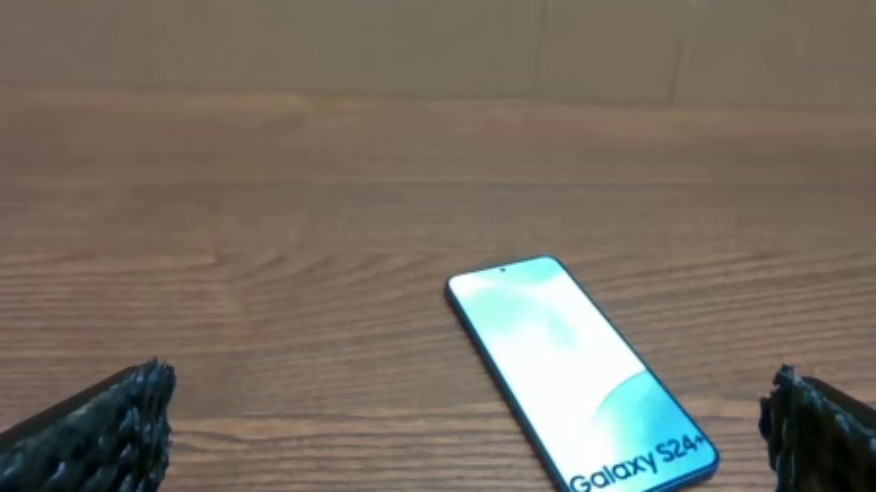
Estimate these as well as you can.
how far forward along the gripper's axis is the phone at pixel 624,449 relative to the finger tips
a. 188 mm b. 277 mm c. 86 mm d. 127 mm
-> d.
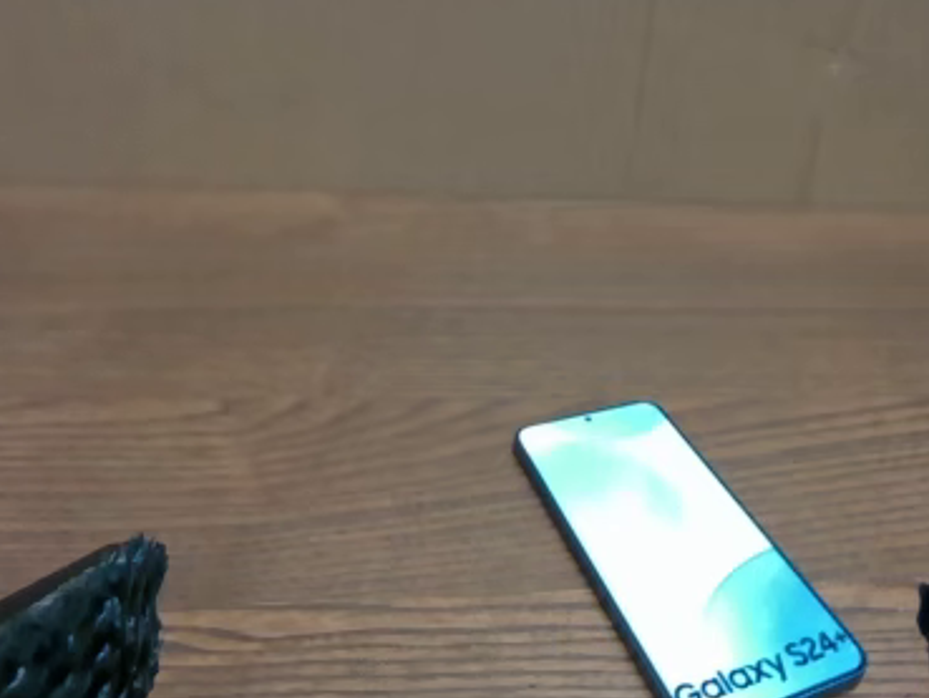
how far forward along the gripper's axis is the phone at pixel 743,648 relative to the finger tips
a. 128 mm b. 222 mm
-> a.
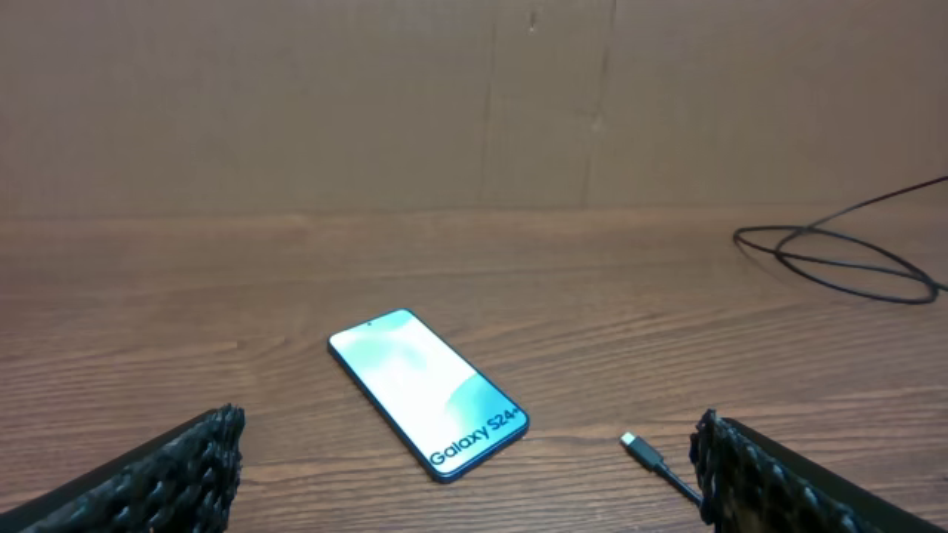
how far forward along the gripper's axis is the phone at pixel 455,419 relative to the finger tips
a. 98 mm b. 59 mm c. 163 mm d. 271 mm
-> c.
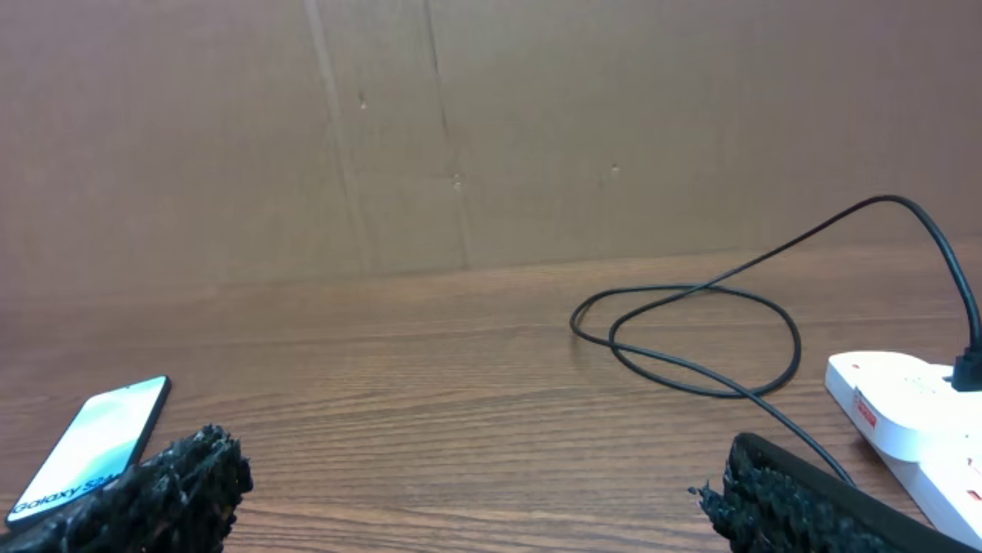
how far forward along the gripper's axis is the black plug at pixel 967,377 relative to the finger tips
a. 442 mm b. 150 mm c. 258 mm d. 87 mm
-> b.
